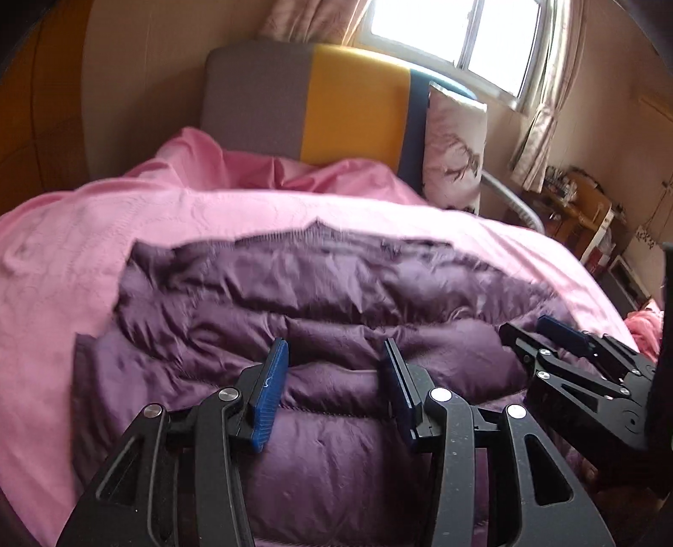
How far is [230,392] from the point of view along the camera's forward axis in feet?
0.242

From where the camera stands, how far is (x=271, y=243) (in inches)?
7.59

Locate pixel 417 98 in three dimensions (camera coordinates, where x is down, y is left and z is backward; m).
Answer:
(-0.658, -0.300, -0.784)

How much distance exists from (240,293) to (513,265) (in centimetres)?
40.3

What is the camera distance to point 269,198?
1.146 ft

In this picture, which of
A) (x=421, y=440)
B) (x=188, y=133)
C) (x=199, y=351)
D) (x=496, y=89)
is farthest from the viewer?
(x=496, y=89)

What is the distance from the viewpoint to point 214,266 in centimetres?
16.4

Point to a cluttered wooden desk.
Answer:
(583,197)

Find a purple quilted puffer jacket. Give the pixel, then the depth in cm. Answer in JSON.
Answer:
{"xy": [319, 286], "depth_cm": 16.1}

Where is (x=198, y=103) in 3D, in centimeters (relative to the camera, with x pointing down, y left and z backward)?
(-67.0, 53.9, -75.5)

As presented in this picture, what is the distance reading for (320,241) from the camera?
20.1cm

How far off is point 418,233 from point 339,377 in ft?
0.938

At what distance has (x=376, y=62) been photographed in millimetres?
708

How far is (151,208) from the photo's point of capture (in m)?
0.285

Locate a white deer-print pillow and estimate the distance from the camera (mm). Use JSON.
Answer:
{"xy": [457, 146], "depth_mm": 805}

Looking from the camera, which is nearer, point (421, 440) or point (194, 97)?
point (421, 440)

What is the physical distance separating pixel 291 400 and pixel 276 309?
5.8 cm

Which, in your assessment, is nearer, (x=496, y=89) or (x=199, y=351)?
(x=199, y=351)

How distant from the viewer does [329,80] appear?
71.3 cm

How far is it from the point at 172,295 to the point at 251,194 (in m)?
0.239

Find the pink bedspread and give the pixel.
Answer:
[68, 261]
